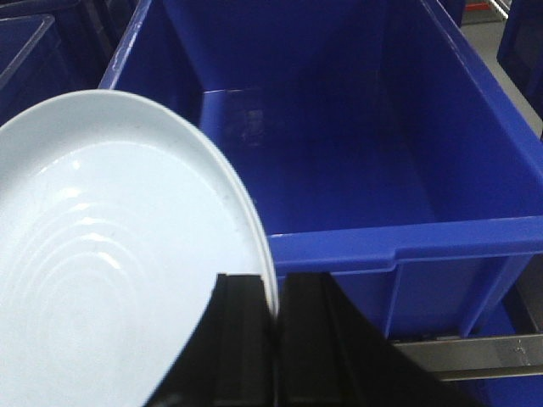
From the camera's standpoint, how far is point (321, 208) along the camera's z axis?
0.489 metres

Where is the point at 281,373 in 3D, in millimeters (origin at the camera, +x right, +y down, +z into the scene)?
(2, 34, 78)

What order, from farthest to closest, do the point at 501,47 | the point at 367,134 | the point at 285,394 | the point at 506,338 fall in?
the point at 501,47
the point at 367,134
the point at 506,338
the point at 285,394

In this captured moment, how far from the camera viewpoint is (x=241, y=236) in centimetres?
13.9

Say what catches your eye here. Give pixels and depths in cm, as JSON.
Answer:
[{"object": "plate", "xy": [110, 254], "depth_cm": 15.5}, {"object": "deep blue bin", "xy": [357, 153], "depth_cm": 54.0}]

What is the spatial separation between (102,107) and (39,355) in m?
0.096

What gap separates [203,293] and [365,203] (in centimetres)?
36.6

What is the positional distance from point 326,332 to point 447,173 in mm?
376

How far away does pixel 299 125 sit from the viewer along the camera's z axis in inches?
23.29

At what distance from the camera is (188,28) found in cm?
60.1

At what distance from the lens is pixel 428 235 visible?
0.248m

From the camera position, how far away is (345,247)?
9.72 inches

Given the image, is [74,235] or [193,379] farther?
[74,235]

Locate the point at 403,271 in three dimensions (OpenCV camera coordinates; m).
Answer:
(0.083, 0.052, 0.266)

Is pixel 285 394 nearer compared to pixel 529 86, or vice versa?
pixel 285 394

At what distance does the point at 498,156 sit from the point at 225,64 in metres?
0.441

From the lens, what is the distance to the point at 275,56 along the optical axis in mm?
633

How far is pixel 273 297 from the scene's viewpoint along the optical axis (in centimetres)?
10.6
